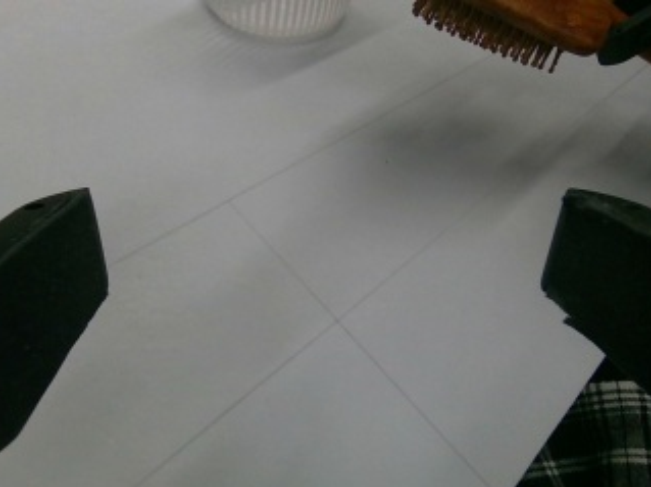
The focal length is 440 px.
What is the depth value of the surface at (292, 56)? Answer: 0.339 metres
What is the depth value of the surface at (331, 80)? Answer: 0.333 metres
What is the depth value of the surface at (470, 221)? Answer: 0.286 metres
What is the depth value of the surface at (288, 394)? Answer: 0.203 metres
